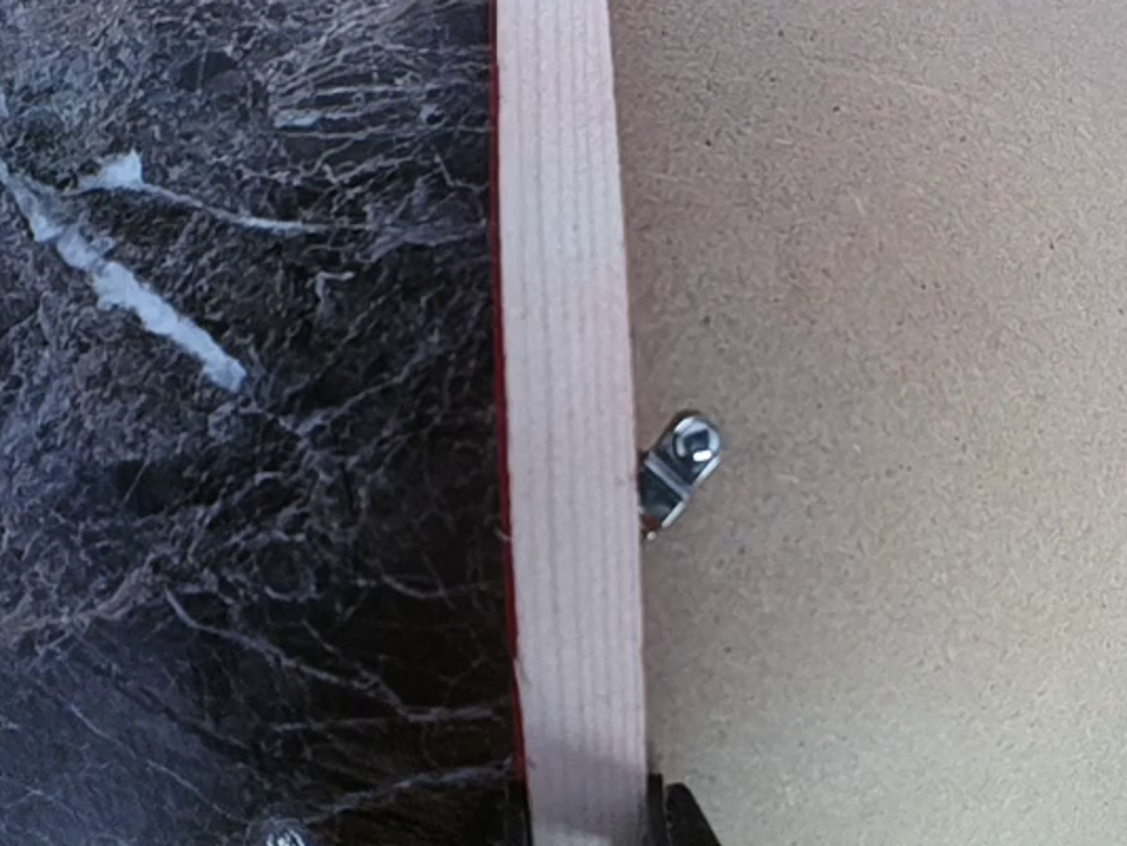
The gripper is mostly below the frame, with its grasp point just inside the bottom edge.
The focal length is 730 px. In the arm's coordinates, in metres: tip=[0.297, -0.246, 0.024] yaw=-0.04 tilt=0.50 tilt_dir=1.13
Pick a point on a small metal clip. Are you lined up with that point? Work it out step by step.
Small metal clip: pixel (681, 460)
Going straight down, the gripper lands at: (570, 779)
Error right in the picture ≈ 0.014 m
Error up in the picture ≈ 0.051 m
Picture right, in the arm's axes = (cos(yaw), sin(yaw)) = (cos(-0.04), sin(-0.04)) = (0.999, -0.040)
Picture up, in the arm's axes = (-sin(yaw), cos(yaw)) = (0.040, 0.999)
Move = error right · picture right + error up · picture up = 0.014 · (0.999, -0.040) + 0.051 · (0.040, 0.999) = (0.016, 0.050) m
Goal = tip + move = (0.297, -0.246) + (0.016, 0.050) = (0.313, -0.196) m
Distance to move = √(0.016² + 0.050²) = 0.052 m
Lined up (within 0.02 m)? 0.052 ≥ 0.02, so no
